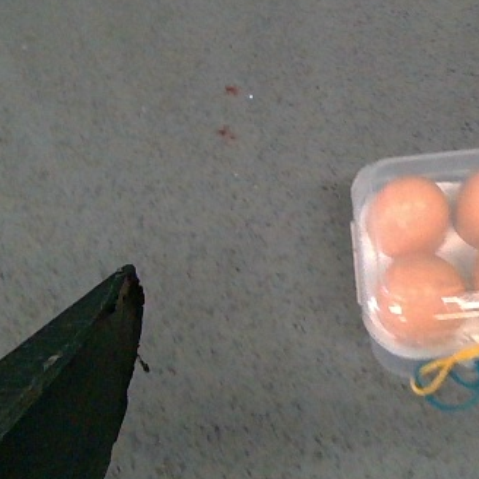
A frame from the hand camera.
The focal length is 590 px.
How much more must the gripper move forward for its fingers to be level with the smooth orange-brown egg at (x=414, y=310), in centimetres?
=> 10.9 centimeters
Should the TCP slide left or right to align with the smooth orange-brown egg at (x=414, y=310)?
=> right
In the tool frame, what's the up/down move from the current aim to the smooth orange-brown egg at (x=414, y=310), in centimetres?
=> 11.0 centimeters down
